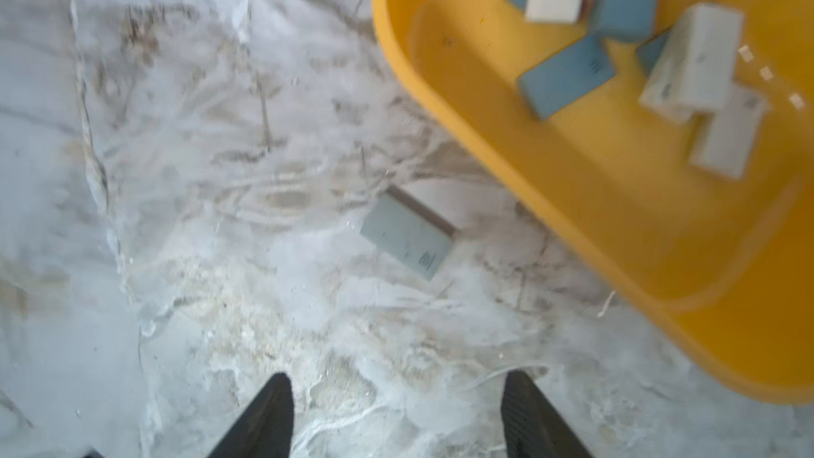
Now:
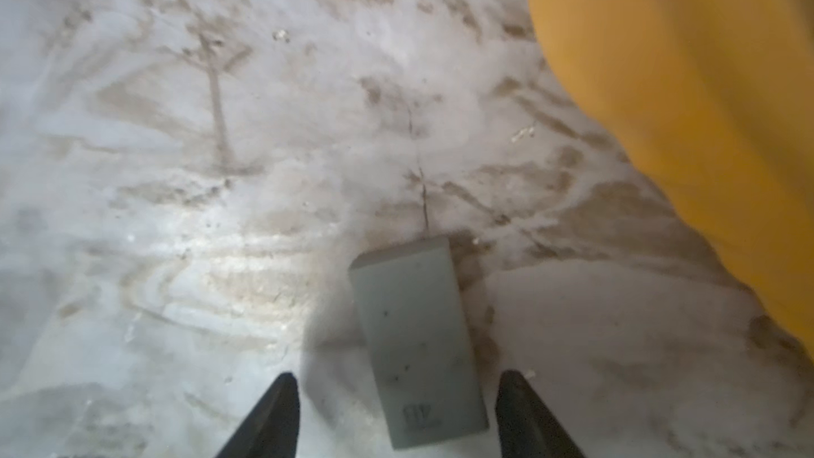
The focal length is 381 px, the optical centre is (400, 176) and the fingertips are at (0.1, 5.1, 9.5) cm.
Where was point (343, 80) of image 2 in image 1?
[323, 100]
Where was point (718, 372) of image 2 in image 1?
[504, 229]
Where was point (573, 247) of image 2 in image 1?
[432, 172]
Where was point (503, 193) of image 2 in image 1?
[398, 149]
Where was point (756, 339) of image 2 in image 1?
[519, 212]
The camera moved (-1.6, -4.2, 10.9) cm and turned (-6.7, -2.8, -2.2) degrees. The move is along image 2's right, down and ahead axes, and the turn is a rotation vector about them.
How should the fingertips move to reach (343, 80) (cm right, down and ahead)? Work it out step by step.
In image 1: (323, 100)
Lens distortion: small, but non-square pixels can throw off triangulation
Depth by eye: about 9.4 cm
Right of the camera: about -1.4 cm
Down from the camera: about -2.2 cm
From the fingertips = (right, down, depth) - fingertips = (-1.4, -2.2, 9.4) - (0.1, 5.1, 9.5) = (-1.5, -7.3, -0.1) cm
Between the fingers? no
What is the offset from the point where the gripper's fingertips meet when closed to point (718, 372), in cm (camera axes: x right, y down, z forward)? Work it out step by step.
In image 1: (504, 229)
Lens distortion: small
Without the rotation = (504, 229) rotated by (6.7, 2.8, 2.2) degrees = (522, 189)
Shift in x = 522 - 718 = -196 px
Pixels from centre = 522 - 400 = 122 px
Depth = (focal length * move right - pixels from centre * move ahead) / shift = (381 * (-1.6) - 122 * 10.9) / (-196) = (-609.6 - 1329.8) / (-196) = -1939.4 / (-196) = 9.9 cm
Right of the camera: about 8.3 cm
Down from the camera: about 4.8 cm
From the fingertips = (right, down, depth) - fingertips = (8.3, 4.8, 9.9) - (0.1, 5.1, 9.5) = (8.2, -0.3, 0.4) cm
Between the fingers? no
